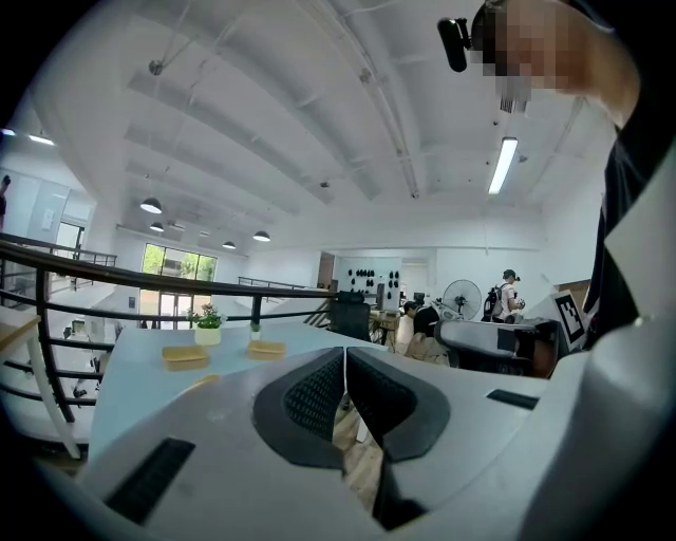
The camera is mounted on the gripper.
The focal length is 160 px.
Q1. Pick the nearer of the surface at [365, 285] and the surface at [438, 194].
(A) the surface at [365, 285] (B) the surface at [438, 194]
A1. B

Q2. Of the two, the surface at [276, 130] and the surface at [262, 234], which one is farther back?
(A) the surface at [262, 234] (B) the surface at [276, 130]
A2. A

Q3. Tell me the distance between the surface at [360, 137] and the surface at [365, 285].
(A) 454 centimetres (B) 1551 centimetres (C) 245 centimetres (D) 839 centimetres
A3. A

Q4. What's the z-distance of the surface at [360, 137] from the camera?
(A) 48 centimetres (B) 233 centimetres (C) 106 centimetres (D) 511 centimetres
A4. B

